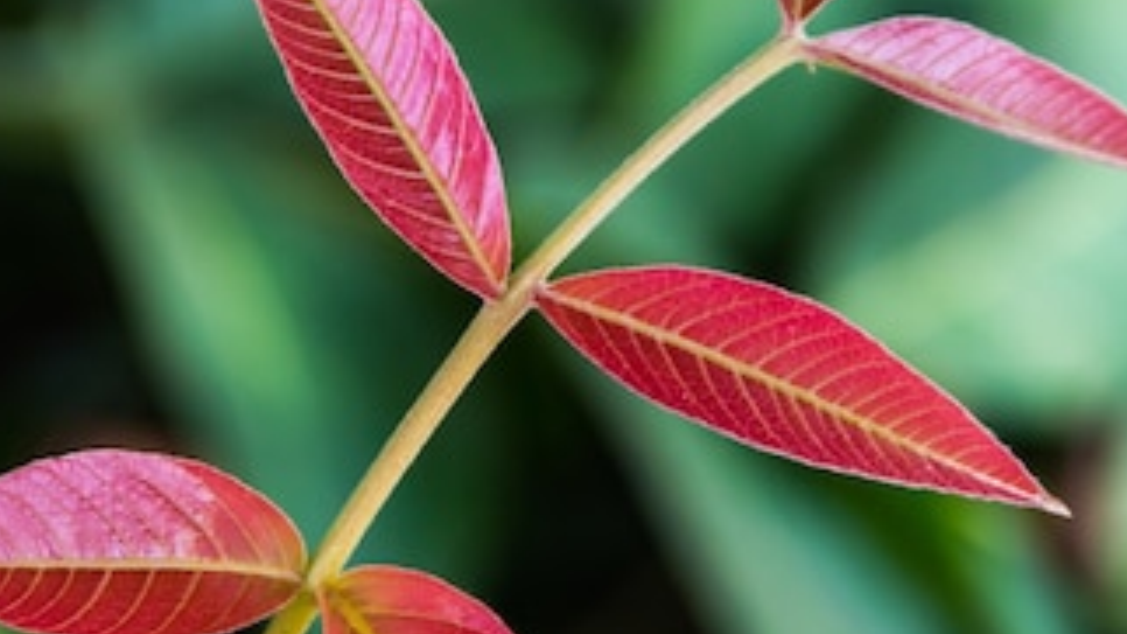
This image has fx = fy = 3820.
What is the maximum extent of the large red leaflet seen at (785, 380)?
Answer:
around 0.040 m
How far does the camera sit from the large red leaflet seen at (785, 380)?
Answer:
around 0.275 m
